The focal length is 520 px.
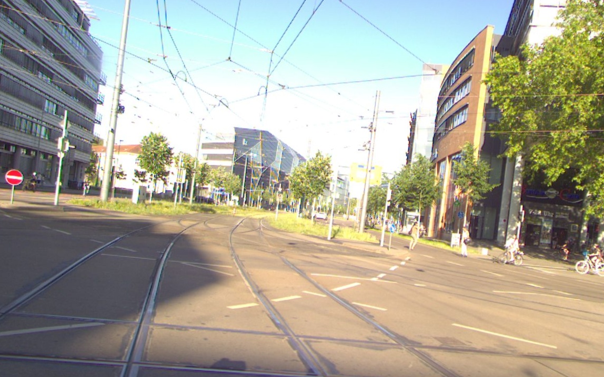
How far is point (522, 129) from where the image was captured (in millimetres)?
33186

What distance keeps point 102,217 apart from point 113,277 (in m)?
16.4

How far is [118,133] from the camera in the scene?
34321mm

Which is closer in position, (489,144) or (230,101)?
(230,101)

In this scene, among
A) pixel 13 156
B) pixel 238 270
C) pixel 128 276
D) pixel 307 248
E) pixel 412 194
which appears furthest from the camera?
pixel 13 156

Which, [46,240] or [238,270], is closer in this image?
[238,270]

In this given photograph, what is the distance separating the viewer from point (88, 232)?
1547cm

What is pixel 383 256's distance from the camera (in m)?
20.6

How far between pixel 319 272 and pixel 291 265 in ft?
3.42

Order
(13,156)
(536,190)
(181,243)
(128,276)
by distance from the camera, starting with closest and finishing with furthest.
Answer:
(128,276)
(181,243)
(536,190)
(13,156)

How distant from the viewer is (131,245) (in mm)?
13504

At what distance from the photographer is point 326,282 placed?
35.4 feet

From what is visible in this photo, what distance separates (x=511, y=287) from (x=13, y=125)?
189 feet

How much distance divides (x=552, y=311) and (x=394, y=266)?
6.29m

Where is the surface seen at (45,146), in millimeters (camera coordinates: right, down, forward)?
(-31846, -4929, 67097)

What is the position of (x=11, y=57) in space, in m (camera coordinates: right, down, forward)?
(-29.70, -12.88, 56.03)

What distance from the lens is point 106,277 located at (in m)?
8.20

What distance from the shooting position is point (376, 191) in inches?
2758

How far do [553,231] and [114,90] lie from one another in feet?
146

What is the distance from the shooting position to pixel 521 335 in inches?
295

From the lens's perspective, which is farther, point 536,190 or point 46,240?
point 536,190

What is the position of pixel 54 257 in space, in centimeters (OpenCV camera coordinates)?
(-448, 122, 966)

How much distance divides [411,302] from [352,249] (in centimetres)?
1345
